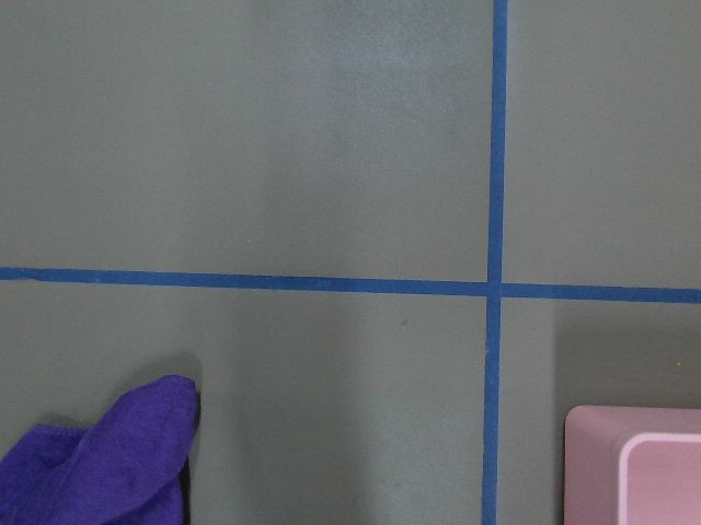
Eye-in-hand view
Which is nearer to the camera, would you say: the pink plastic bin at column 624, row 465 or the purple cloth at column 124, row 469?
The pink plastic bin.
